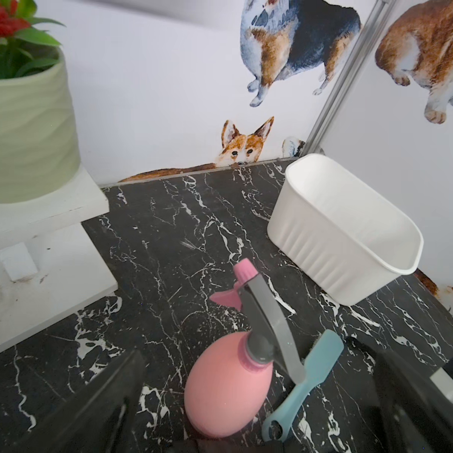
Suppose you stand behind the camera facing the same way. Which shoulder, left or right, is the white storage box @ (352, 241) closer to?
Right
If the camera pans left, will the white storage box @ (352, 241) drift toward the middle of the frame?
No
